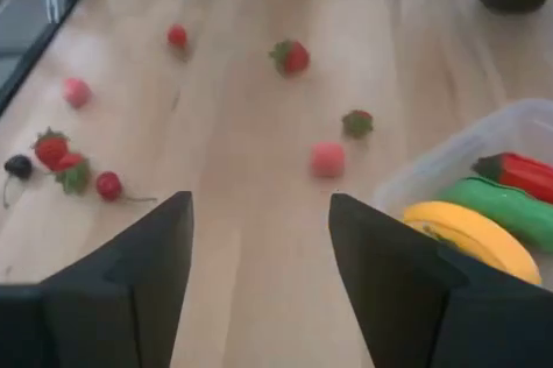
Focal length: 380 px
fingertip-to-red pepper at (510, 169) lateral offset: 20.4 cm to the right.
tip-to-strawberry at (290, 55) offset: 6.1 cm to the right, then 1.6 cm up, then 33.4 cm forward.
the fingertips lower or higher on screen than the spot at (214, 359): Higher.
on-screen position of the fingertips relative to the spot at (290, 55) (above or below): Below.
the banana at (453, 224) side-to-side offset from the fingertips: 14.8 cm to the right.
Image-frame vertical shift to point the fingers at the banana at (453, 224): Down.
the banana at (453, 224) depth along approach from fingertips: 13.2 cm.
